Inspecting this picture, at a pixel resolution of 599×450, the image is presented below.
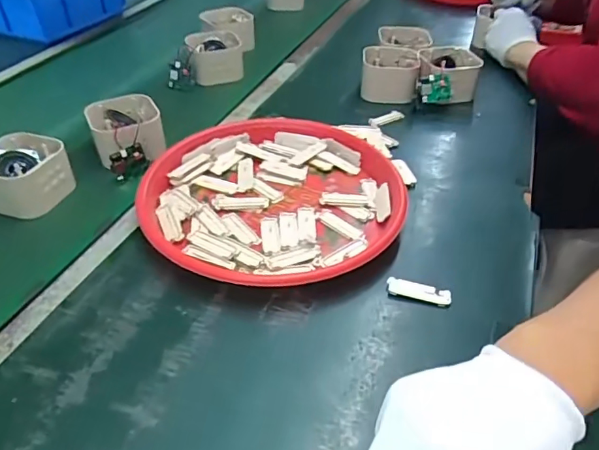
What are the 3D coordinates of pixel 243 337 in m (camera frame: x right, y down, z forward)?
(-0.049, 0.100, 0.445)

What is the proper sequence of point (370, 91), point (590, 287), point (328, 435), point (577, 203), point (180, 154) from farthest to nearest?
point (577, 203), point (370, 91), point (180, 154), point (328, 435), point (590, 287)

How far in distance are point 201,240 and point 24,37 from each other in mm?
704

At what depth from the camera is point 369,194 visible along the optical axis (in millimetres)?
589

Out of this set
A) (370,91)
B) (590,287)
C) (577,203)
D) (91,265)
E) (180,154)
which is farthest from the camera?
(577,203)

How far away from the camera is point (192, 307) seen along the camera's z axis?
1.536ft

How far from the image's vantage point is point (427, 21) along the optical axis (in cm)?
110.4

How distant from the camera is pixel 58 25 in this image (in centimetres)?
94.5

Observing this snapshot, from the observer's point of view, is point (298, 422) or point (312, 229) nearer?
point (298, 422)

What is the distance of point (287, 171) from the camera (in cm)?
61.3

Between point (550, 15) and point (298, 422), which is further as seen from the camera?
point (550, 15)

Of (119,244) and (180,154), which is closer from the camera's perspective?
(119,244)

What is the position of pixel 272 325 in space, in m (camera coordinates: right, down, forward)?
(-0.025, 0.091, 0.456)

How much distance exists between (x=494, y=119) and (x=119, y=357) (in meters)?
0.632

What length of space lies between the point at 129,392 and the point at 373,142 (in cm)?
43.8

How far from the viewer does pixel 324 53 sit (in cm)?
93.0

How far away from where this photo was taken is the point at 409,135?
709 millimetres

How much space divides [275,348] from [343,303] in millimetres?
83

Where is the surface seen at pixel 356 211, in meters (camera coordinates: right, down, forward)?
(0.064, -0.015, 0.565)

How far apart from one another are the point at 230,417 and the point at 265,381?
4.0 cm

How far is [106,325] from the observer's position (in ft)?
1.481

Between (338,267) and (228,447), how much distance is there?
0.181m

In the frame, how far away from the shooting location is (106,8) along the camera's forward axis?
102.0 centimetres
